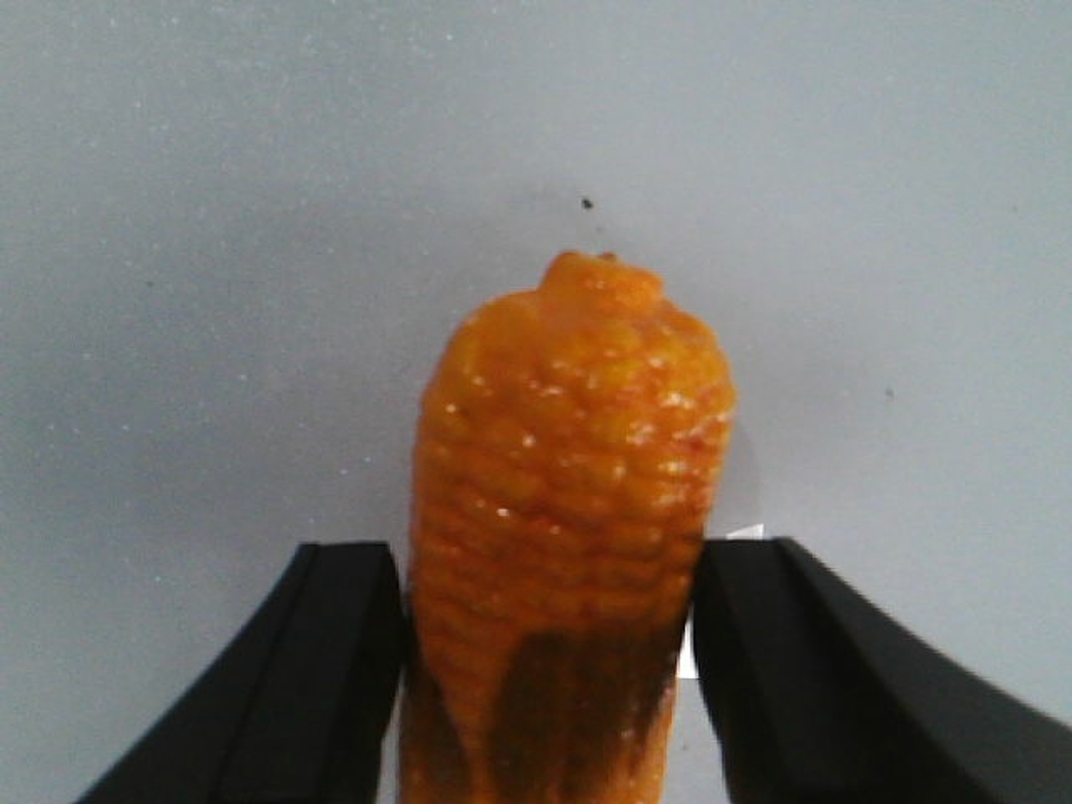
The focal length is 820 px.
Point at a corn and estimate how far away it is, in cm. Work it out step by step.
Position in the image: (578, 401)
Edges: (413, 525), (700, 537)
Size in the image = sqrt((700 - 413)^2 + (537 - 525)^2) = 287 px
Real size: about 3.6 cm
Distance from the camera = focal length * real size / size in the image = 820 * 3.6 / 287 = 10.3 cm
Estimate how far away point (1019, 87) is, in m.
0.139
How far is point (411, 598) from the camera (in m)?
0.107
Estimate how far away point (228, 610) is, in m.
0.146
